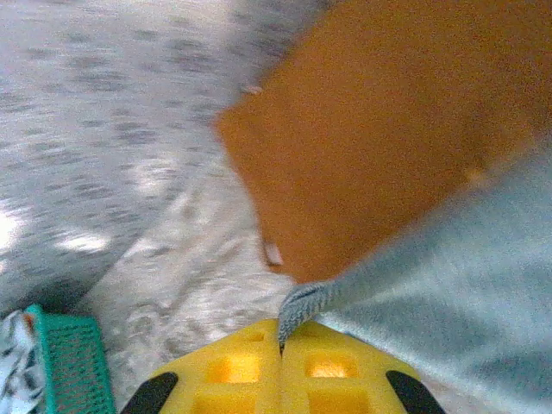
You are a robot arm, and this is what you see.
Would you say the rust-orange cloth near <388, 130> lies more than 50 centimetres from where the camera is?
No.

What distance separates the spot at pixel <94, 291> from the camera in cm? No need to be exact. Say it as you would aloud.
Sixty-four centimetres.

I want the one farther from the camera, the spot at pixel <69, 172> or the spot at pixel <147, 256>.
The spot at pixel <147, 256>.

